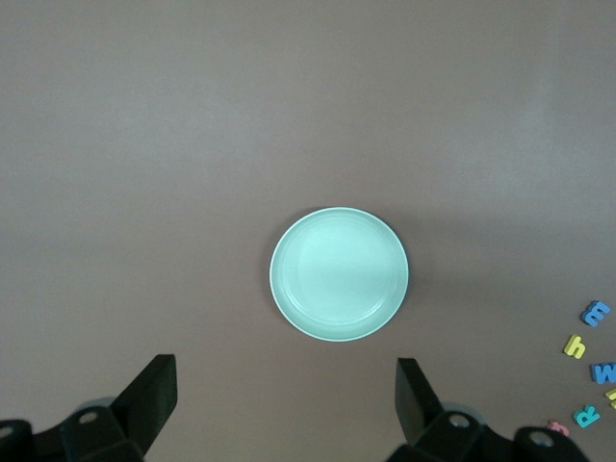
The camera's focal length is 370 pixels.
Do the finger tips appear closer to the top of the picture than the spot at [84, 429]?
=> Yes.
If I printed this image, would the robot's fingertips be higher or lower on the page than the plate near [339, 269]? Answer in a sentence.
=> In the image, the robot's fingertips appear lower than the plate near [339, 269].
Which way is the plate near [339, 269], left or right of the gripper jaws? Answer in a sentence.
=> The side of the gripper that the plate near [339, 269] is on is the right.
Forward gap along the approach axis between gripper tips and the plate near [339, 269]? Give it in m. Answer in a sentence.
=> Counting only the direction the gripper points, the plate near [339, 269] is ahead of the jaw tips by 0.396 m.
